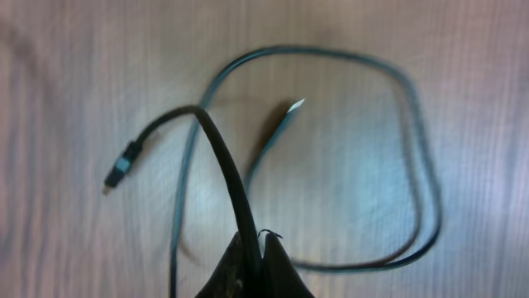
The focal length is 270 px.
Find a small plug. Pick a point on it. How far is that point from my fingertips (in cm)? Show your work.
Where the fingertips would meet: at (261, 246), depth ~ 9.5 cm
Small plug: at (127, 157), depth ~ 18.1 cm
Ahead = object depth - fingertip depth = 18.1 - 9.5 = 8.6 cm
Right of the fingertips ~ -9.1 cm
Down from the fingertips ~ -2.8 cm
Straight-line distance = sqrt(ahead**2 + right**2 + down**2) = sqrt(8.6**2 + (-9.1)**2 + (-2.8)**2) = 12.8 cm
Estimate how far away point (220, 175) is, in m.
0.19
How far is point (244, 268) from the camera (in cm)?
6.6
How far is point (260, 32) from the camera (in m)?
0.18
